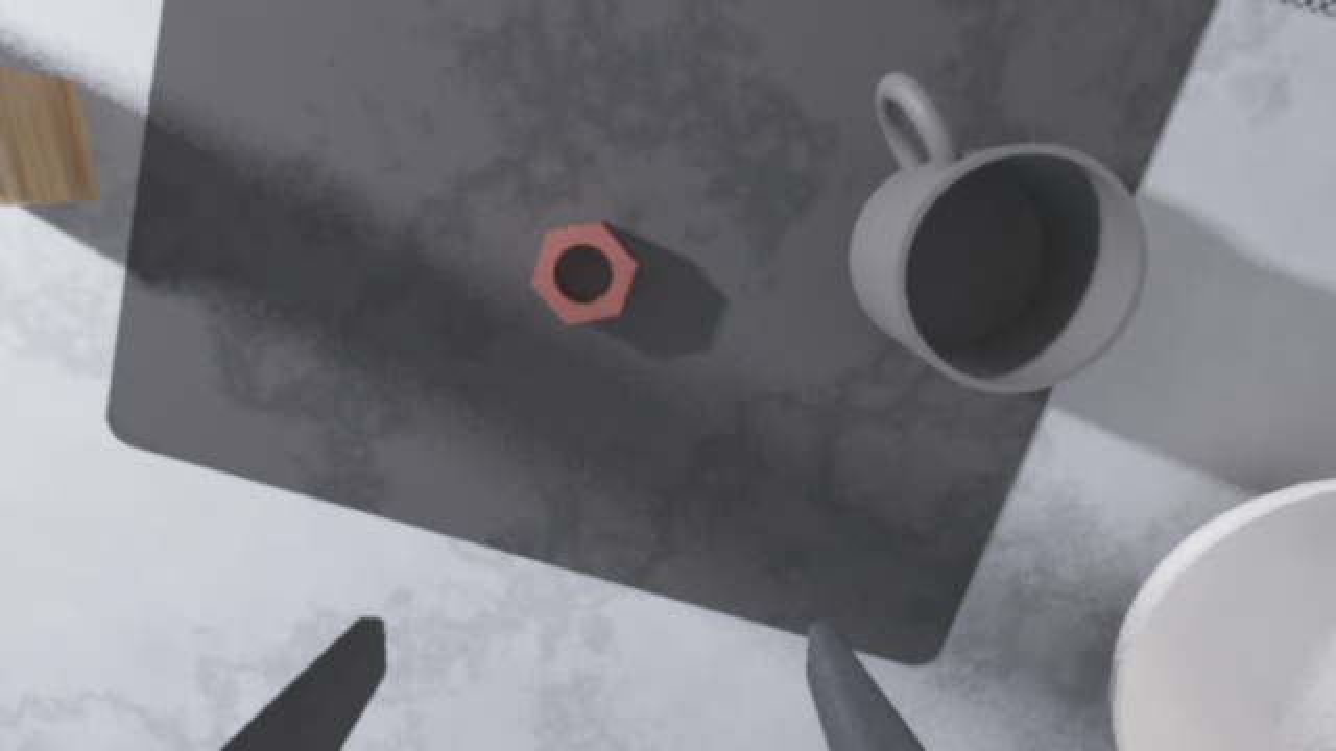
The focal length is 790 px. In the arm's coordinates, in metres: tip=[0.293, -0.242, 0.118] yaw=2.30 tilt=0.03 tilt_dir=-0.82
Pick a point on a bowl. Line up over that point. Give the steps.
Bowl: at (1236, 635)
Spot straight below the gripper: (649, 377)
Error right in the image: about 0.279 m
Error up in the image: about -0.118 m
Image right, in the arm's axes = (cos(yaw), sin(yaw)) = (cos(2.30), sin(2.30)) = (-0.666, 0.746)
Image up, in the arm's axes = (-sin(yaw), cos(yaw)) = (-0.746, -0.666)
Move = error right * image right + error up * image up = 0.279 * (-0.666, 0.746) + (-0.118) * (-0.746, -0.666) = (-0.098, 0.287) m
Target = tip + move = (0.293, -0.242) + (-0.098, 0.287) = (0.195, 0.045) m
Distance to move = sqrt((-0.098)^2 + 0.287^2) = 0.303 m
Already lined up (within 0.02 m)? 0.303 >= 0.02, so no
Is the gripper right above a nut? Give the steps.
Nut: at (560, 291)
Spot straight below the gripper: (649, 377)
Error right in the image: about -0.038 m
Error up in the image: about 0.040 m
Image right, in the arm's axes = (cos(yaw), sin(yaw)) = (cos(2.30), sin(2.30)) = (-0.666, 0.746)
Image up, in the arm's axes = (-sin(yaw), cos(yaw)) = (-0.746, -0.666)
Move = error right * image right + error up * image up = -0.038 * (-0.666, 0.746) + 0.040 * (-0.746, -0.666) = (-0.005, -0.055) m
Target = tip + move = (0.293, -0.242) + (-0.005, -0.055) = (0.288, -0.297) m
Distance to move = sqrt((-0.005)^2 + (-0.055)^2) = 0.055 m
Lined up (within 0.02 m)? 0.055 >= 0.02, so no
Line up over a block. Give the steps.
Block: at (42, 142)
Spot straight below the gripper: (649, 377)
Error right in the image: about -0.243 m
Error up in the image: about 0.096 m
Image right, in the arm's axes = (cos(yaw), sin(yaw)) = (cos(2.30), sin(2.30)) = (-0.666, 0.746)
Image up, in the arm's axes = (-sin(yaw), cos(yaw)) = (-0.746, -0.666)
Move = error right * image right + error up * image up = -0.243 * (-0.666, 0.746) + 0.096 * (-0.746, -0.666) = (0.090, -0.245) m
Target = tip + move = (0.293, -0.242) + (0.090, -0.245) = (0.383, -0.487) m
Distance to move = sqrt(0.090^2 + (-0.245)^2) = 0.261 m
Already lined up (within 0.02 m)? 0.261 >= 0.02, so no
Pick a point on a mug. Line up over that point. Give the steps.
Mug: at (994, 251)
Spot straight below the gripper: (649, 377)
Error right in the image: about 0.146 m
Error up in the image: about 0.060 m
Image right, in the arm's axes = (cos(yaw), sin(yaw)) = (cos(2.30), sin(2.30)) = (-0.666, 0.746)
Image up, in the arm's axes = (-sin(yaw), cos(yaw)) = (-0.746, -0.666)
Move = error right * image right + error up * image up = 0.146 * (-0.666, 0.746) + 0.060 * (-0.746, -0.666) = (-0.142, 0.069) m
Target = tip + move = (0.293, -0.242) + (-0.142, 0.069) = (0.151, -0.173) m
Distance to move = sqrt((-0.142)^2 + 0.069^2) = 0.158 m
Already lined up (within 0.02 m)? 0.158 >= 0.02, so no
